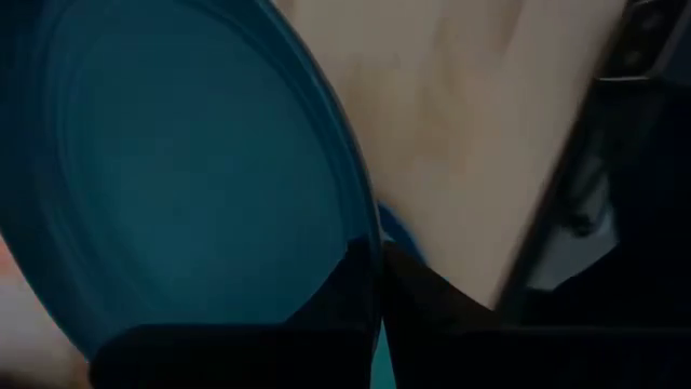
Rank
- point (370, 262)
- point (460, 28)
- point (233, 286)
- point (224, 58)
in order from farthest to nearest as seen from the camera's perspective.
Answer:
point (460, 28) → point (233, 286) → point (224, 58) → point (370, 262)

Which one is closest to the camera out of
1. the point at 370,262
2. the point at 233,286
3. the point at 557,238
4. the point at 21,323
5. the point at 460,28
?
the point at 370,262

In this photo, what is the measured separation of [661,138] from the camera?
219 mm

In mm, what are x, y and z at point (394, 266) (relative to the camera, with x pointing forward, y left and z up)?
(84, -11, -16)

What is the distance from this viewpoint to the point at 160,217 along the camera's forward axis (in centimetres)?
15.3

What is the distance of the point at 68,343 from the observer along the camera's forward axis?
1.016 ft

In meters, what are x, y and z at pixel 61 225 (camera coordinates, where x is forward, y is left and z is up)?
(0.170, 0.141, -0.013)

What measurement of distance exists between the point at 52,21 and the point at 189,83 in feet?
0.21

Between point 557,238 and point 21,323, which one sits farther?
point 21,323

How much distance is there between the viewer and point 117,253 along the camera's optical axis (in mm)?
167

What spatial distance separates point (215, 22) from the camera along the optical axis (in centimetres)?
11.7

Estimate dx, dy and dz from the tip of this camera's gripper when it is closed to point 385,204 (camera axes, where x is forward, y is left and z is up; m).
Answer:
(0.139, -0.016, 0.014)

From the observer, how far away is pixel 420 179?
0.795 feet

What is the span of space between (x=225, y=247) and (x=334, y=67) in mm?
142

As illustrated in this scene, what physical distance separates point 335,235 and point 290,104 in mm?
48

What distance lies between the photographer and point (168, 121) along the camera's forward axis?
136 mm

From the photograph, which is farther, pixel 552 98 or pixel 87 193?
pixel 552 98

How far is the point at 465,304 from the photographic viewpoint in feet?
0.22

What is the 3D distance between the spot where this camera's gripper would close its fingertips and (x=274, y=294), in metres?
0.06

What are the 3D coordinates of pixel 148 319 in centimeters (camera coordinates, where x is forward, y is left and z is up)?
(16.9, 9.7, -5.9)

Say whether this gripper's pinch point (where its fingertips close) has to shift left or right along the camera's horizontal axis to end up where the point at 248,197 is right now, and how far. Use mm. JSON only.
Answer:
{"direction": "left", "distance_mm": 49}

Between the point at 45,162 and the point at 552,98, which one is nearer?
the point at 45,162

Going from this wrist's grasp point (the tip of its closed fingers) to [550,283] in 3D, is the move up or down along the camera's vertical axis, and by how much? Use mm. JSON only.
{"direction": "down", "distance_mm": 43}

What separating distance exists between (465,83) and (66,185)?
22.8 centimetres

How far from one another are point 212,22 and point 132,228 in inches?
3.96

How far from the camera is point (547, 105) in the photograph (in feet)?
0.73
